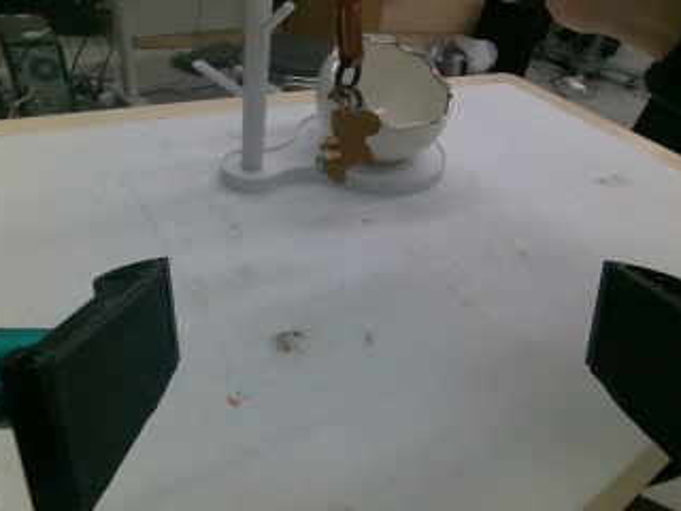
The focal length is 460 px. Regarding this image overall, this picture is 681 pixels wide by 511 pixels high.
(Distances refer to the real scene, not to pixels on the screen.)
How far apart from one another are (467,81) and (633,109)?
8.786 ft

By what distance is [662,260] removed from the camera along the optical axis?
0.453 metres

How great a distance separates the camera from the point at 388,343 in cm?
31.9

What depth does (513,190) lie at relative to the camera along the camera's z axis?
1.697ft

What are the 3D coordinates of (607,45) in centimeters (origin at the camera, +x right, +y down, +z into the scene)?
(197.6, -155.1, 340.6)

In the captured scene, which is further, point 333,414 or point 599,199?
point 599,199

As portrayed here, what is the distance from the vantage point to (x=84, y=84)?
189.5 cm

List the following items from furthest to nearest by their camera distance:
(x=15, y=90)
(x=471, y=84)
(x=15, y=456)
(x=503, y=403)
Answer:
1. (x=15, y=90)
2. (x=471, y=84)
3. (x=503, y=403)
4. (x=15, y=456)

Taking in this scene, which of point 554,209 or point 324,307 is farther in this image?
point 554,209

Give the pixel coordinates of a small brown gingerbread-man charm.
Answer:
(347, 141)

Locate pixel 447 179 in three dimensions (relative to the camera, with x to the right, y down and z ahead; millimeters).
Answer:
(118, -83, 510)

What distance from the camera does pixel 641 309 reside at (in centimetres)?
8.1

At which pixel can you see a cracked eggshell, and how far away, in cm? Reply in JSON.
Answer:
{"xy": [394, 101], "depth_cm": 50.7}

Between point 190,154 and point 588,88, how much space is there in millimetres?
3343

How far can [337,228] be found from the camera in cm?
41.1

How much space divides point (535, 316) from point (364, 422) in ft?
0.571

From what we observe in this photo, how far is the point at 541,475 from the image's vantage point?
10.29 inches

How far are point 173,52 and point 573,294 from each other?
2583 mm

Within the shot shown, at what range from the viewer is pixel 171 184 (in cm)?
42.4

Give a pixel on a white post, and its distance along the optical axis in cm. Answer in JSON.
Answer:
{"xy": [254, 81], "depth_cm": 38.4}
